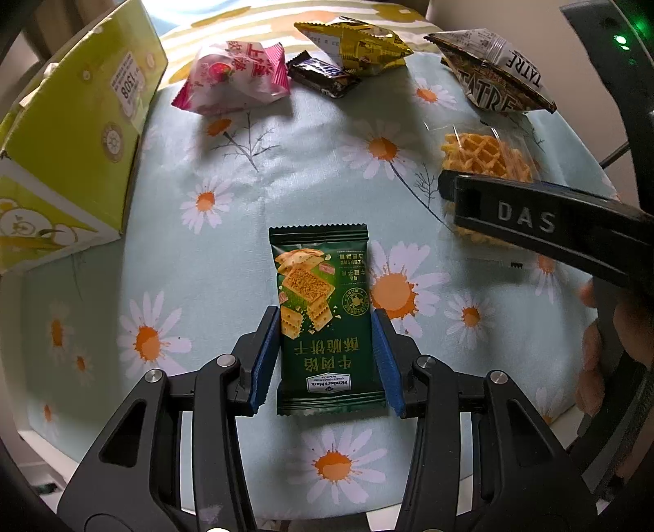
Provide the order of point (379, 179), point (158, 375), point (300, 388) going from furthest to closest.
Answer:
point (379, 179) → point (300, 388) → point (158, 375)

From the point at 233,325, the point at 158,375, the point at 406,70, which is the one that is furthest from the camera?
the point at 406,70

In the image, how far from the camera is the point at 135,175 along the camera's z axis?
6.46 inches

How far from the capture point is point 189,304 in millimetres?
134

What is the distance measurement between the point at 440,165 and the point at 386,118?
0.194ft

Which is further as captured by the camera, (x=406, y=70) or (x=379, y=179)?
(x=406, y=70)

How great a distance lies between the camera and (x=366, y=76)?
0.643ft

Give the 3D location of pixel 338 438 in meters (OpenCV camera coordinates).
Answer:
(0.006, 0.099, 0.107)

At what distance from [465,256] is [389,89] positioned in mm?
166

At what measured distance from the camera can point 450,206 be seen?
6.09 inches

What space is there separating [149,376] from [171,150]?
185 mm

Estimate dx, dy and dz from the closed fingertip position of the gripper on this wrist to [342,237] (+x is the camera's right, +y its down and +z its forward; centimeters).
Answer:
(0.8, -4.3, 0.1)

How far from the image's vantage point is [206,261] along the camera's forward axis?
0.14 m

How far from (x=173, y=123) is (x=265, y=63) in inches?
4.05

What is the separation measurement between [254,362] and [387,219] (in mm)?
112

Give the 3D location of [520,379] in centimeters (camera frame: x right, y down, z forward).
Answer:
(12.9, 8.5, 11.4)

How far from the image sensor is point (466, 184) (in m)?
0.08

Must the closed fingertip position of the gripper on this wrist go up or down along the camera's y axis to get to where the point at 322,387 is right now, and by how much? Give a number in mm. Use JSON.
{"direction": "down", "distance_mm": 29}

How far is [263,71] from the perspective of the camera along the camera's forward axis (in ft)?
0.55

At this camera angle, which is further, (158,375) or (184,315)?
(184,315)

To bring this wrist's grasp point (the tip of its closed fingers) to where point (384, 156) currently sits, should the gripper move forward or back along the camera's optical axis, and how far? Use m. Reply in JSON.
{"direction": "forward", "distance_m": 0.036}

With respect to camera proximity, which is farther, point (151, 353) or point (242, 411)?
point (151, 353)

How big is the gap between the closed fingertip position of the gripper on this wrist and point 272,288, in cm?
3.4

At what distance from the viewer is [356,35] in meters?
0.13

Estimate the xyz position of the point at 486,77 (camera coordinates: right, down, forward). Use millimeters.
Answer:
(132, -143, 139)

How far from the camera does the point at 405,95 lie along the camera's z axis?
0.19 meters

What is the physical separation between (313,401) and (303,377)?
0.01 m
